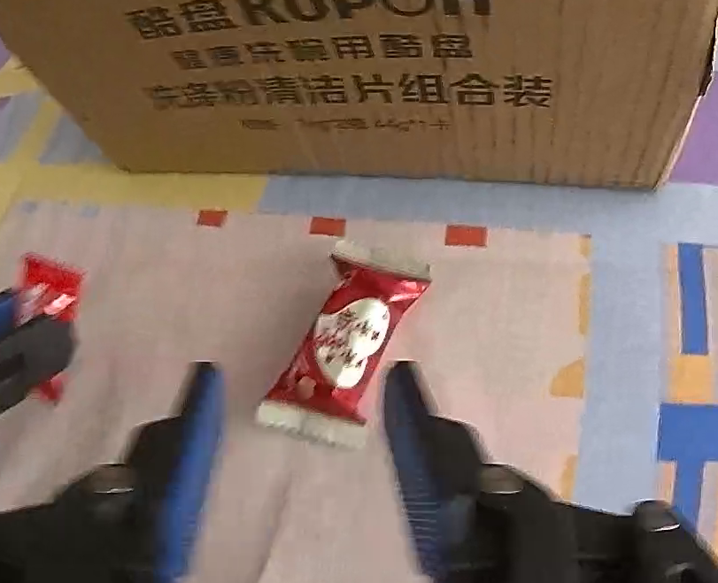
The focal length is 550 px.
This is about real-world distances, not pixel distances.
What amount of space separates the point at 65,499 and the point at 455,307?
0.134 m

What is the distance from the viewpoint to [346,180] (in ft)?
0.678

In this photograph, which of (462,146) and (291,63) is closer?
(291,63)

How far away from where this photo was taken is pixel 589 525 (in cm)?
7.8

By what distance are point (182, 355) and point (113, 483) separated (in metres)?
0.120

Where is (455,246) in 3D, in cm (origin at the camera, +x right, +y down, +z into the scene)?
(3.3, -1.5, 18.6)

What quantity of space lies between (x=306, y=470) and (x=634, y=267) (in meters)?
0.126

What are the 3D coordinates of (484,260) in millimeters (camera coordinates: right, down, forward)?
(43, -10, 182)

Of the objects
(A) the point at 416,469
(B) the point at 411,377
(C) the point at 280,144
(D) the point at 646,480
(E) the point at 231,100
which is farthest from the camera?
(C) the point at 280,144

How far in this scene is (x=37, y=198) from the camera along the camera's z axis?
0.823 feet

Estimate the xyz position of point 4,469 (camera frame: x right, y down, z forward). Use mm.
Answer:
(-148, 81, 190)

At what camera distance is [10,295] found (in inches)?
5.77

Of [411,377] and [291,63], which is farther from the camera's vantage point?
[291,63]

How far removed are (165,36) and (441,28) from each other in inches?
3.21

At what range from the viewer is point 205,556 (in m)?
0.162

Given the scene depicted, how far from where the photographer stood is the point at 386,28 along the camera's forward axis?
128mm

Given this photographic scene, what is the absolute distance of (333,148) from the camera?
188mm

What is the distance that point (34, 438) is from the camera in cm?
19.3

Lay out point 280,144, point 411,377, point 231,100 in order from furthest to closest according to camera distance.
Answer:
1. point 280,144
2. point 231,100
3. point 411,377

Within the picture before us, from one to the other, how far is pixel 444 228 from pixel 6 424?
200 millimetres

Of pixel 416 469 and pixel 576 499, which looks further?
pixel 576 499

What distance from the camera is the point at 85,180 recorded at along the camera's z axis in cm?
24.6

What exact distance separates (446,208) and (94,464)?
0.163 metres
